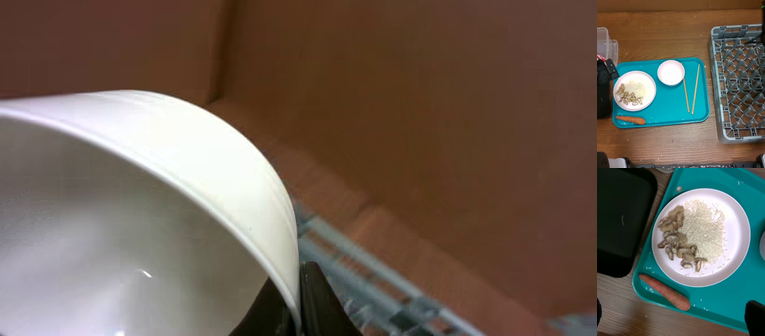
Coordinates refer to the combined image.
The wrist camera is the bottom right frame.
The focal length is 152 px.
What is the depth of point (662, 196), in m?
0.273
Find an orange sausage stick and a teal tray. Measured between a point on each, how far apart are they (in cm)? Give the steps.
Orange sausage stick: pixel (663, 291), depth ≈ 30.3 cm
Teal tray: pixel (747, 289), depth ≈ 34.5 cm
Offset across the image ≈ 19.1 cm
Depth offset = 34.5 - 30.3 = 4.2 cm
Straight-line distance = √(offset across the image² + depth offset²) = √(19.1² + 4.2²) = 19.6 cm
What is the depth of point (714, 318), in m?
0.350
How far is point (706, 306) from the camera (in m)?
0.348
